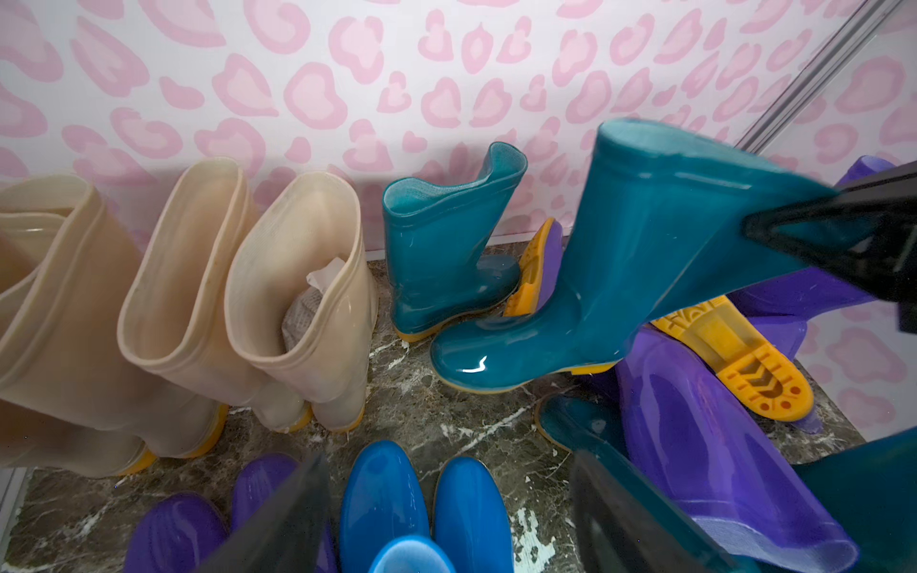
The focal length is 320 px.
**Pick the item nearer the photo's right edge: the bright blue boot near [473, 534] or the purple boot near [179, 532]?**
The bright blue boot.

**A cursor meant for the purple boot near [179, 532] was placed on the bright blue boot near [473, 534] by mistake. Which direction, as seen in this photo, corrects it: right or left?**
Left.

